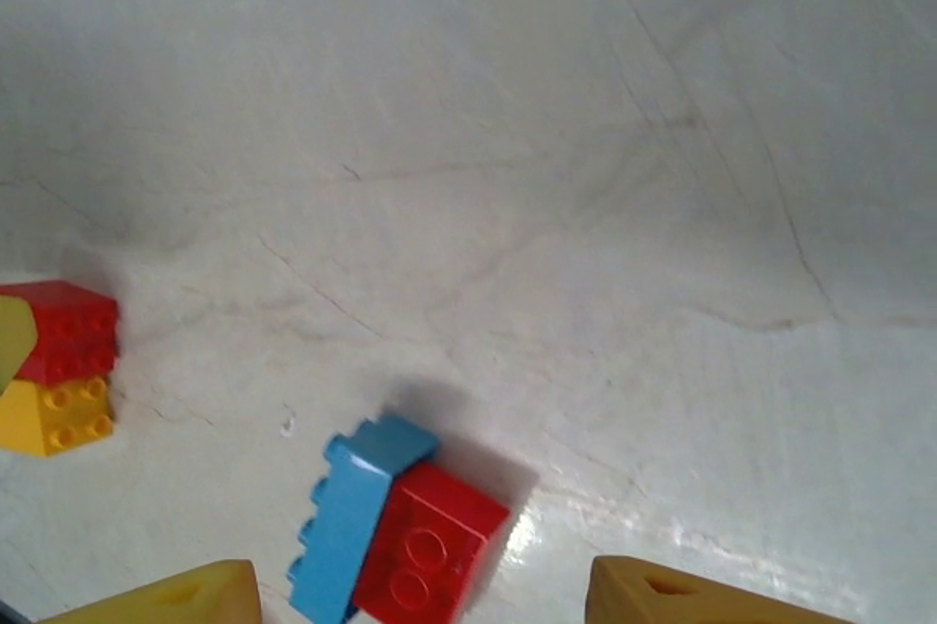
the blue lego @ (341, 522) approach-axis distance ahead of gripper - 79 mm
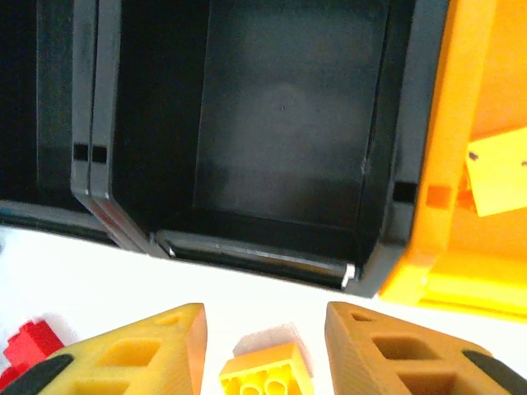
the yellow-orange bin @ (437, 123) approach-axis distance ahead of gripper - 29 mm
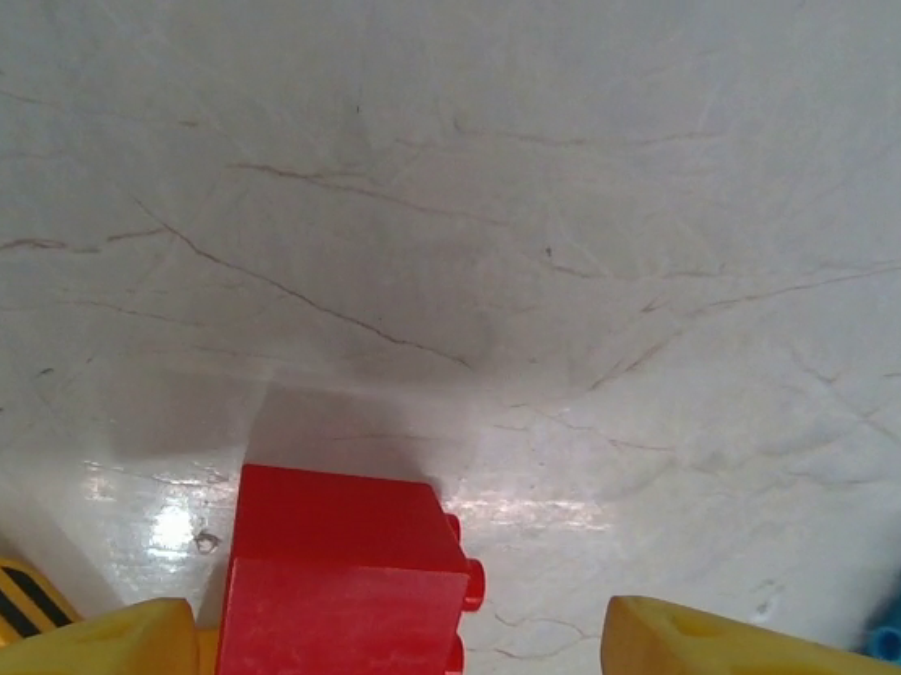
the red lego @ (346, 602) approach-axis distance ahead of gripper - 7 mm
